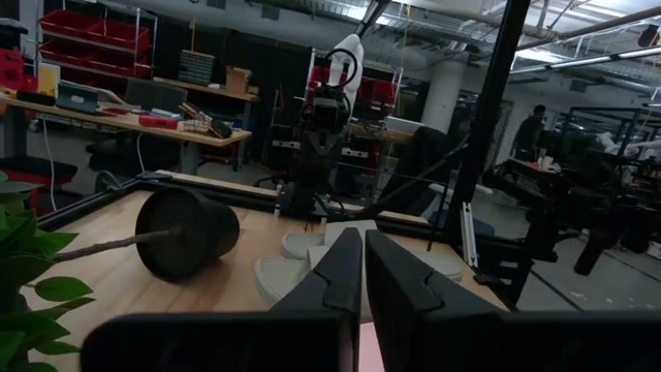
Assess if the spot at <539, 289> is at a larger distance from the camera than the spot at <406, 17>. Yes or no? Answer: no
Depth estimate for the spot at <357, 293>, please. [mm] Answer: about 66 mm
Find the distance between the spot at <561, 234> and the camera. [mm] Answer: about 815 mm
